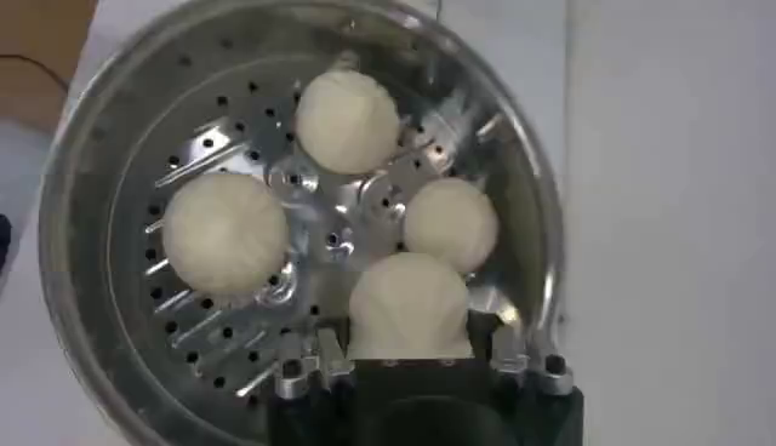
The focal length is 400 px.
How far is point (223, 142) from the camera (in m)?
0.28
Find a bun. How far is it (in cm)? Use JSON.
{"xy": [450, 223], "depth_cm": 27.8}
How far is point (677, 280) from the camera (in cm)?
40.6
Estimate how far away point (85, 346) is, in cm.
17.1
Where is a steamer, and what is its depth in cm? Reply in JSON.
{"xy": [84, 182], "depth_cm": 20.1}
